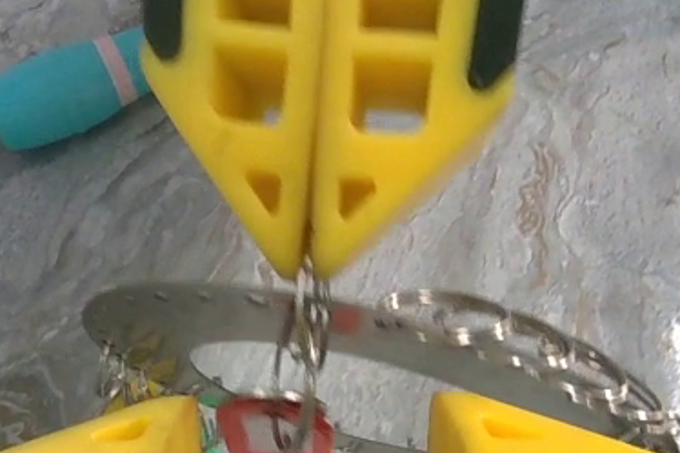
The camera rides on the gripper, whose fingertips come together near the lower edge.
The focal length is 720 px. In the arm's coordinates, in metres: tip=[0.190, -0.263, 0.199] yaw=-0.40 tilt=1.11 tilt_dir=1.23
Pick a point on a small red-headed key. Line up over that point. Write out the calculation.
Small red-headed key: pixel (275, 435)
Going straight down, the gripper lands: below the image
Gap right in the image ≈ -0.010 m
Gap up in the image ≈ 0.012 m
Image right, in the arm's axes = (cos(yaw), sin(yaw)) = (cos(-0.40), sin(-0.40)) = (0.921, -0.389)
Image up, in the arm's axes = (-sin(yaw), cos(yaw)) = (0.389, 0.921)
Move = gap right × image right + gap up × image up = -0.010 × (0.921, -0.389) + 0.012 × (0.389, 0.921) = (-0.005, 0.015) m
Goal = tip + move = (0.190, -0.263) + (-0.005, 0.015) = (0.185, -0.248) m
Distance to move = √((-0.005)² + 0.015²) = 0.016 m
Already lined up (within 0.02 m)? 0.016 < 0.02, so yes
